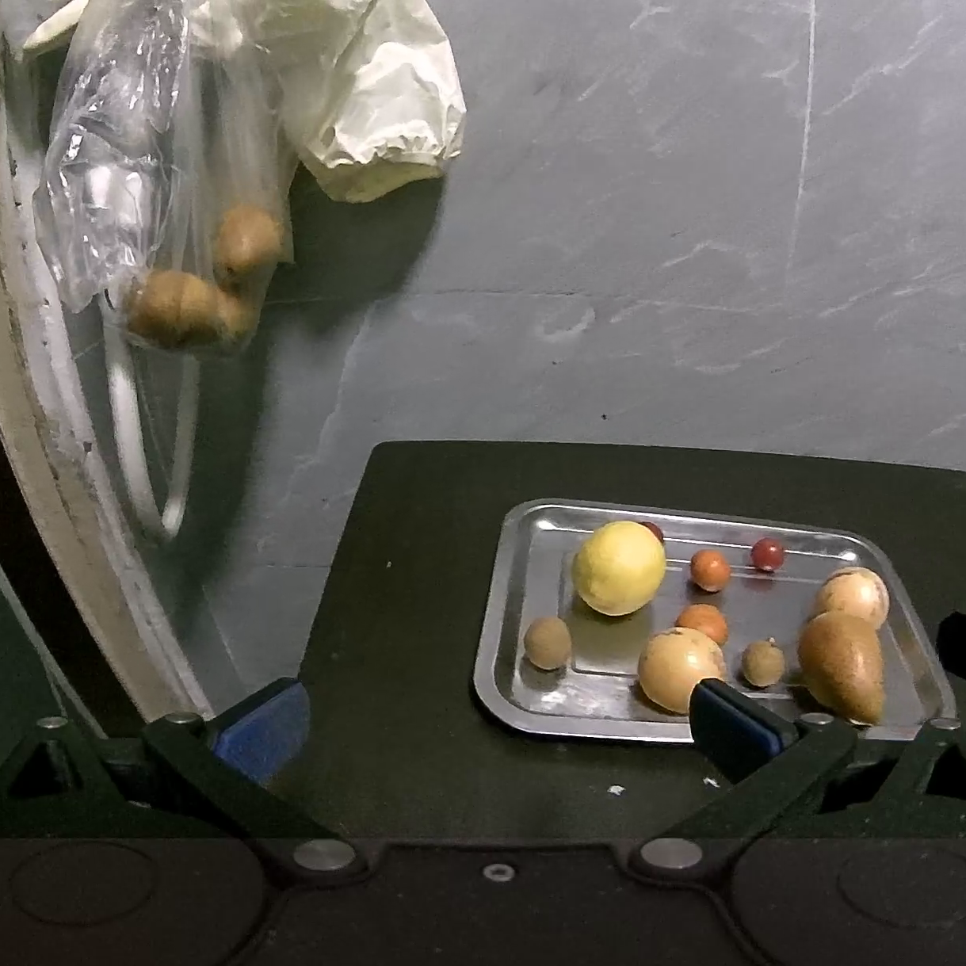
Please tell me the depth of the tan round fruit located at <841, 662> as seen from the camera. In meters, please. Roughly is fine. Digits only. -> 0.28
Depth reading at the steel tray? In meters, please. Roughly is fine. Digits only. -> 0.31
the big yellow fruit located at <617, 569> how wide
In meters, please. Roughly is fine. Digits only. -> 0.06
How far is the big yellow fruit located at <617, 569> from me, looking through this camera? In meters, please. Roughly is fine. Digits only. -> 0.33
